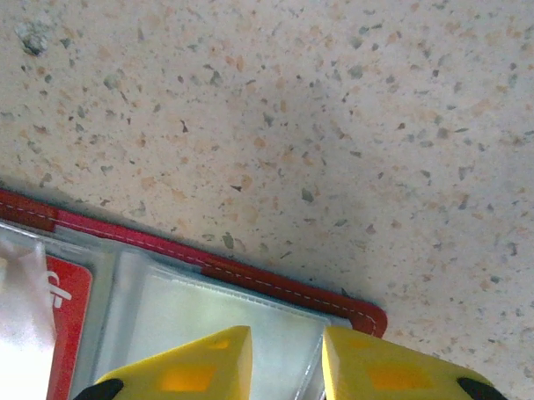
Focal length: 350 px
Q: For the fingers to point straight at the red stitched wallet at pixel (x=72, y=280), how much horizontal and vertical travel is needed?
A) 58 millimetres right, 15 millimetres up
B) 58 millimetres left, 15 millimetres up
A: B) 58 millimetres left, 15 millimetres up
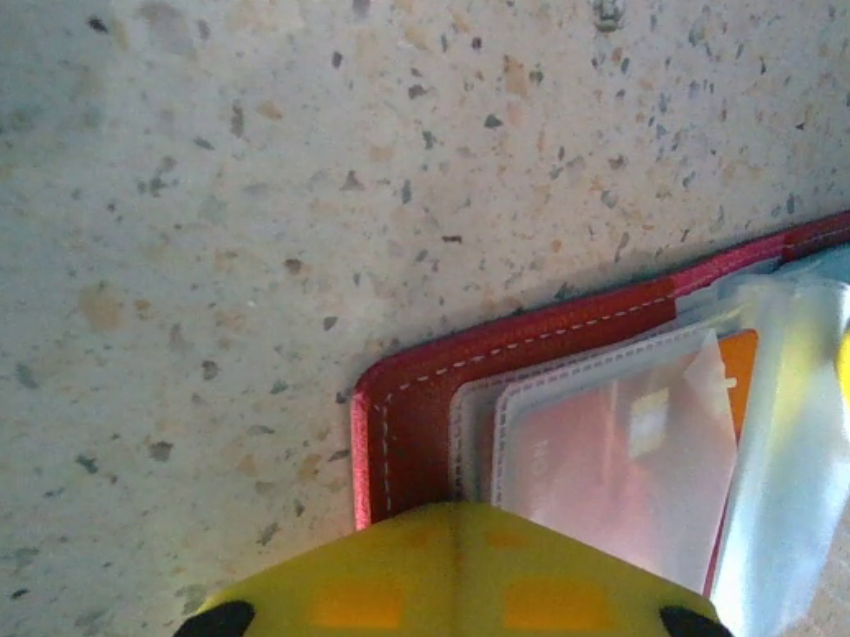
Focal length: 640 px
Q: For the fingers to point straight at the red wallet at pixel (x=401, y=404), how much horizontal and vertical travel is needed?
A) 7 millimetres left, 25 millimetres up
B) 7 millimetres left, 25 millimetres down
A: A) 7 millimetres left, 25 millimetres up
